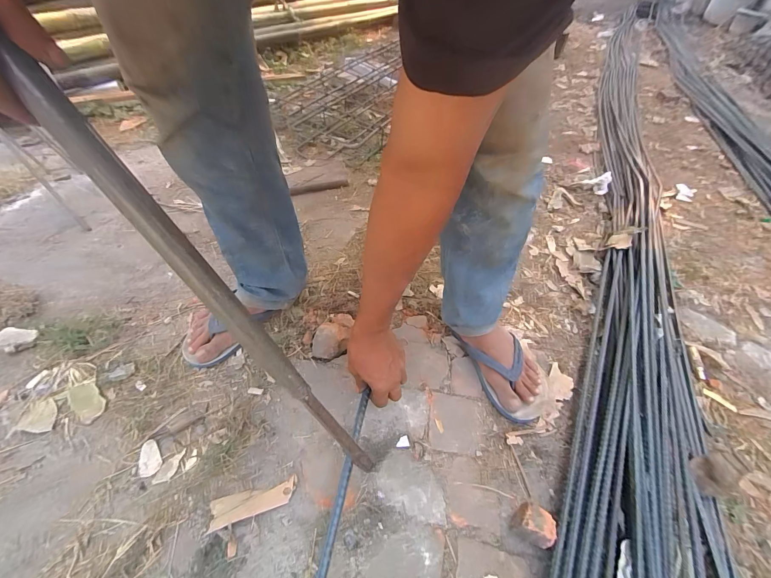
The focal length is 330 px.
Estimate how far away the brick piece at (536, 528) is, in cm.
45.3
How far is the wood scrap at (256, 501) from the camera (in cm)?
45.4
